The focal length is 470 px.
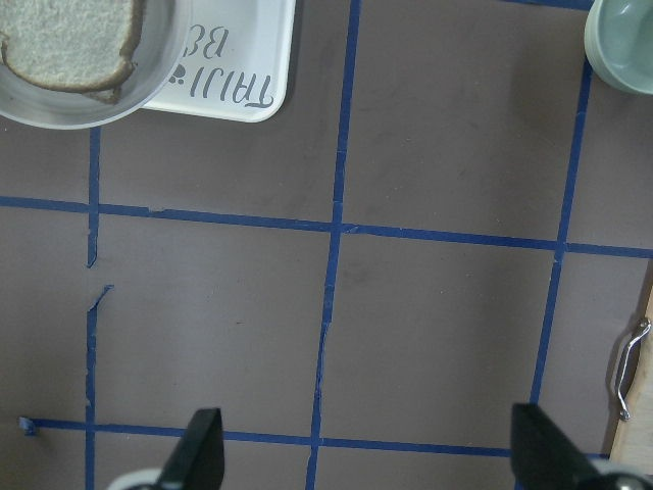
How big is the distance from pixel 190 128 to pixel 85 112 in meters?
0.113

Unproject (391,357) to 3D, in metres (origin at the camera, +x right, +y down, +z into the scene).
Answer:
(0.068, 0.122, 0.516)

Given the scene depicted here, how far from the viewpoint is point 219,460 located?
0.466ft

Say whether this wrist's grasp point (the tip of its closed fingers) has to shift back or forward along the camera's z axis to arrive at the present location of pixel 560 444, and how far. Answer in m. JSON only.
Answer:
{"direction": "back", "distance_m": 0.041}

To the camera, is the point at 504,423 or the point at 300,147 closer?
the point at 300,147

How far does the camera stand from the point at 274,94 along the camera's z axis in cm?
46.7

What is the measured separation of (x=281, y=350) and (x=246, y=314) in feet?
0.177

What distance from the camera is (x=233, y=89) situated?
46.6cm

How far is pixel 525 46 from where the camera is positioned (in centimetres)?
47.2

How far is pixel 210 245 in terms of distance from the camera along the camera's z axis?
489mm

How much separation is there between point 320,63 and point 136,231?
25.0 cm

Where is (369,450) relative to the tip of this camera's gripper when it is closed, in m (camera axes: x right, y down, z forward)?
(0.034, 0.172, 0.371)

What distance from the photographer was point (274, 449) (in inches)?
20.73

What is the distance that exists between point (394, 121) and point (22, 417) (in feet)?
1.651

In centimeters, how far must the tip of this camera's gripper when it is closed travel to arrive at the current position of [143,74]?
32.6

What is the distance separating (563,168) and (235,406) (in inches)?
16.94

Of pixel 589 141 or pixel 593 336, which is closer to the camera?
pixel 589 141

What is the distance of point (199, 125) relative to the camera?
47.2 centimetres

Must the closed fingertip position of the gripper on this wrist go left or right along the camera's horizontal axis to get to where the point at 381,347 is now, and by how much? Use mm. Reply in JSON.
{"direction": "right", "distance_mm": 45}

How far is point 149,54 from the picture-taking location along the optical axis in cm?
37.1

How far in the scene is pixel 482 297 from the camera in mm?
509

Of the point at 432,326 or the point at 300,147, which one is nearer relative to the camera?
the point at 300,147

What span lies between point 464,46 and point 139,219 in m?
0.369

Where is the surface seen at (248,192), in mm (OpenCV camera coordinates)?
(-82, -54, 483)

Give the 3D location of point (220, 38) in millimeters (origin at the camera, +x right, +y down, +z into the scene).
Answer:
(-104, -200, 459)
